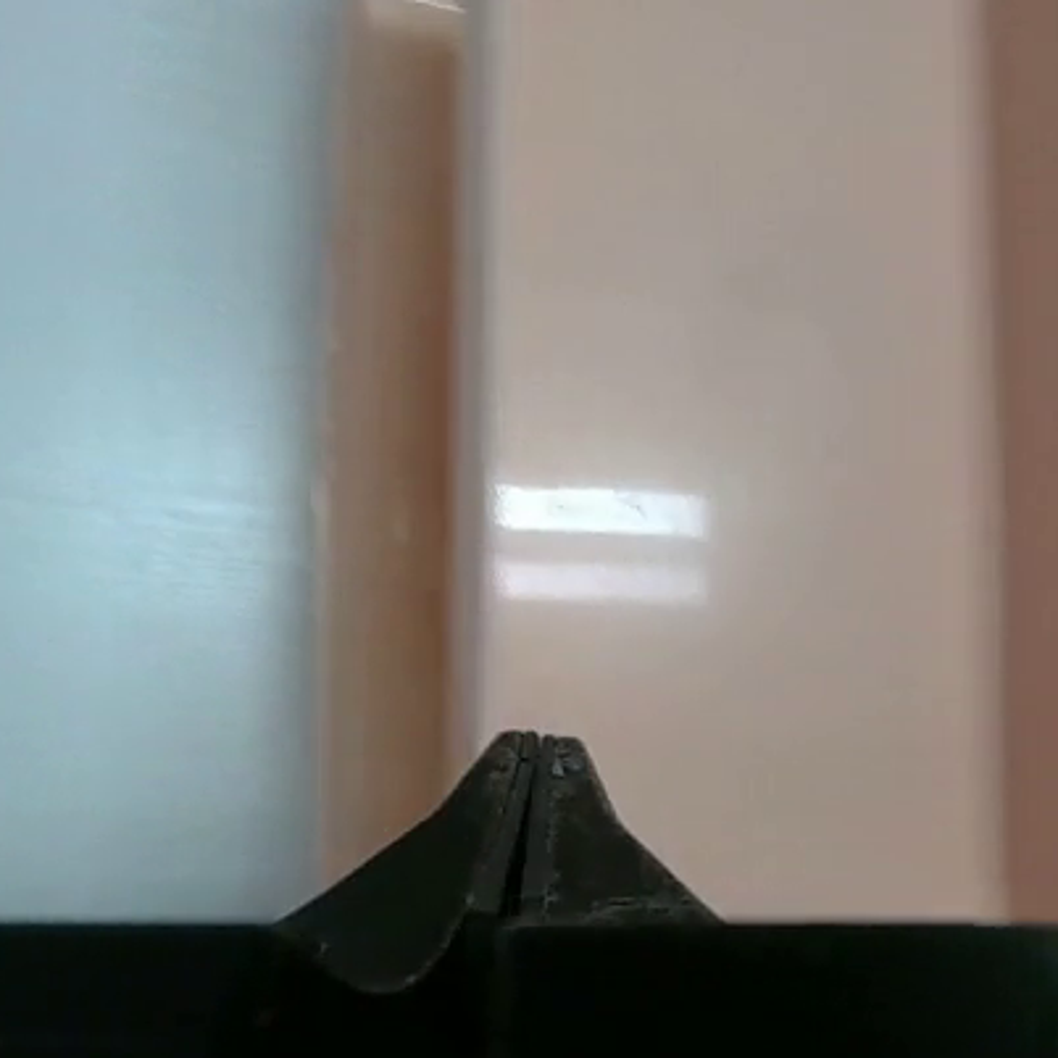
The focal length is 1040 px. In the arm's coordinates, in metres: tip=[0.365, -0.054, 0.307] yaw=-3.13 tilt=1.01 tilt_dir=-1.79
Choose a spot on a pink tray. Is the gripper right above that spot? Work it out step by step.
Pink tray: pixel (754, 472)
Spot straight below the gripper: (317, 737)
Offset right in the picture: about 0.090 m
Offset up in the picture: about 0.072 m
Picture right, in the arm's axes = (cos(yaw), sin(yaw)) = (cos(-3.13), sin(-3.13)) = (-1.000, -0.012)
Picture up, in the arm's axes = (-sin(yaw), cos(yaw)) = (0.012, -1.000)
Move = offset right * picture right + offset up * picture up = 0.090 * (-1.000, -0.012) + 0.072 * (0.012, -1.000) = (-0.089, -0.073) m
Target = tip + move = (0.365, -0.054) + (-0.089, -0.073) = (0.276, -0.127) m
Distance to move = sqrt((-0.089)^2 + (-0.073)^2) = 0.115 m
Lined up (within 0.02 m)? 0.115 >= 0.02, so no
